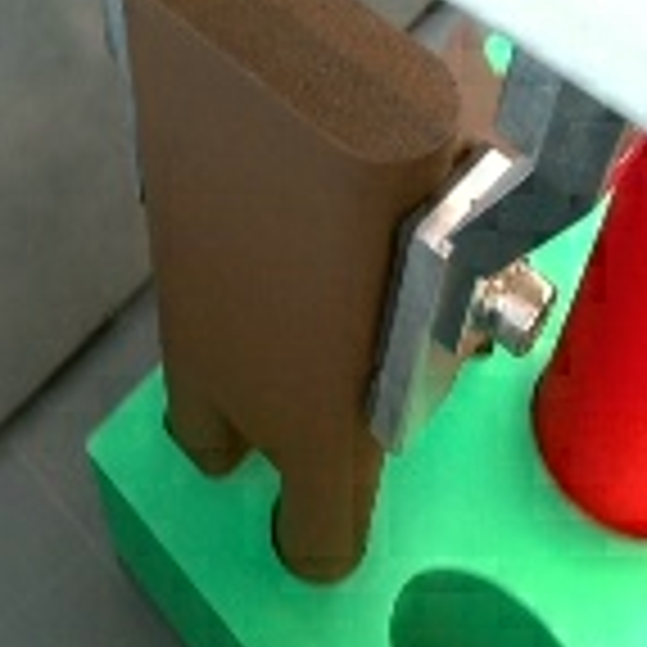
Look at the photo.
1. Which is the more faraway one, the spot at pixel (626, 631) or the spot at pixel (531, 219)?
spot at pixel (626, 631)
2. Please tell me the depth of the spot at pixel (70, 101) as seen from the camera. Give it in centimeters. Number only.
27.6
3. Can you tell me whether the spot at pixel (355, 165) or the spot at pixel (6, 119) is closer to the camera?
spot at pixel (355, 165)
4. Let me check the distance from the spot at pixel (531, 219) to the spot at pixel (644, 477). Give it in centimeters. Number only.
9.7
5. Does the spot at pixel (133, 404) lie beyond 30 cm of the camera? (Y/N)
N
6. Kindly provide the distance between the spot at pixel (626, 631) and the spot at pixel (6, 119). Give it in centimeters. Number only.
24.0
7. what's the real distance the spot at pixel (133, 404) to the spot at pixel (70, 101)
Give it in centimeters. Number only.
11.5
